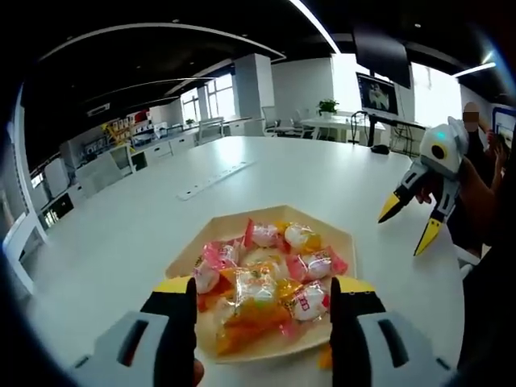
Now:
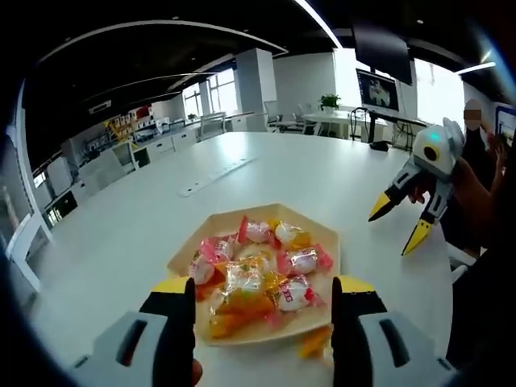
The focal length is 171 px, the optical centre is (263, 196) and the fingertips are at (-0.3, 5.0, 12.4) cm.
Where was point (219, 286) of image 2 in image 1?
[226, 295]
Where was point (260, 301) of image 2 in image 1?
[275, 310]
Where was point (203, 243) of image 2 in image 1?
[206, 248]
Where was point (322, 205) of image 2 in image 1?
[323, 209]
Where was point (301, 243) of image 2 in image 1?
[313, 246]
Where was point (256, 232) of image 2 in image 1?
[263, 235]
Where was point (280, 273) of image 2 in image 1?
[293, 279]
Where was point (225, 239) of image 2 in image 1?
[230, 243]
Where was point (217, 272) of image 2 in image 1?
[222, 279]
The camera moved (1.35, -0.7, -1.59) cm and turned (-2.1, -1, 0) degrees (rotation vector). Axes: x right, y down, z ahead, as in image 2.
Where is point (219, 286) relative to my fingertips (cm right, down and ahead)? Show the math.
Same point in image 1: (226, 295)
Lens distortion: large, but it has little effect on this depth
With the camera's turn undone = (226, 295) rotated by (2.1, 1, 0) degrees = (230, 286)
Shift in x = 230 − 219 = 11 px
Pixels from centre = 230 − 263 = -33 px
Depth = (focal length × move right − pixels from centre × move ahead) ÷ shift = (171 × 1.35 − (-33) × (-1.59)) ÷ 11 = (230.85 − 52.47) ÷ 11 = 178.38 ÷ 11 = 16.2 cm
Right of the camera ≈ -4.7 cm
Down from the camera ≈ 9.7 cm
Offset = (right, down, depth) − fingertips = (-4.7, 9.7, 16.2) − (-0.3, 5.0, 12.4) = (-4.4, 4.7, 3.8) cm
If I closed now, would that point be between the fingertips? no
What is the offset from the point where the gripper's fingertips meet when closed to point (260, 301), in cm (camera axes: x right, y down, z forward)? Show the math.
Same point in image 1: (275, 310)
Lens distortion: too large to triangulate
Depth by eye ≈ 13.0 cm
Right of the camera ≈ -0.2 cm
Down from the camera ≈ 9.2 cm
Offset = (right, down, depth) − fingertips = (-0.2, 9.2, 13.0) − (-0.3, 5.0, 12.4) = (0.1, 4.2, 0.6) cm
If I closed now, would that point be between the fingertips? no
